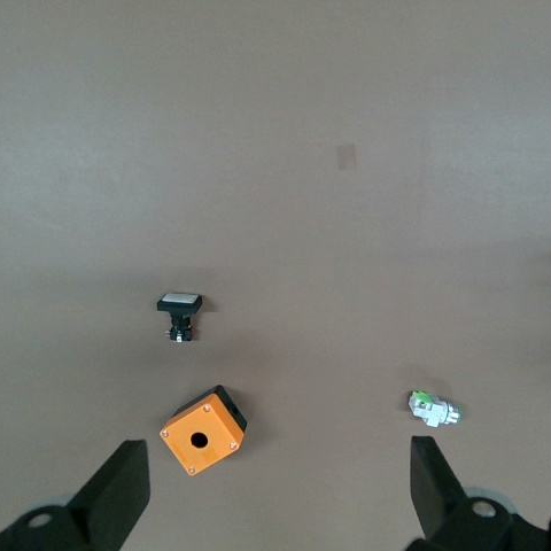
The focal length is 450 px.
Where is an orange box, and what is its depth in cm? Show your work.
Pixel: (206, 431)
Edge pixels: (173, 453), (237, 409)
Size in pixels = √((237 − 173)² + (453 − 409)²) = 78 px
Actual size ≈ 9.6 cm
Depth = focal length × actual size / size in pixels = 450 × 9.6 / 78 = 55.4 cm
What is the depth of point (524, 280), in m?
0.570
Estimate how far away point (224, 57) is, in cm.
53.8
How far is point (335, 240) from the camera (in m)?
0.570
